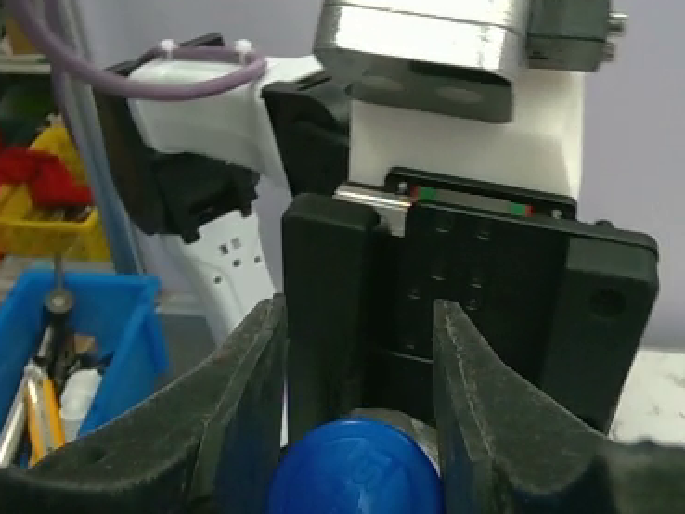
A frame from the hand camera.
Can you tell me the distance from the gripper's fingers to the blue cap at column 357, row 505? Approx. 0.04 m.
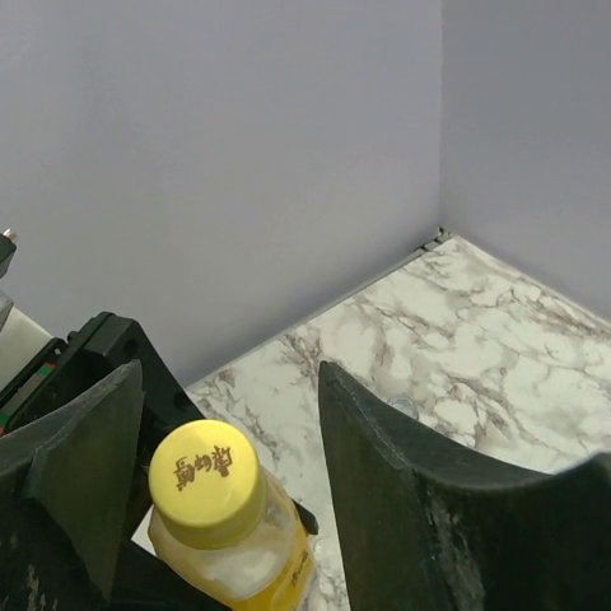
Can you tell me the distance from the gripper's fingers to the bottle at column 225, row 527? Approx. 0.05 m.
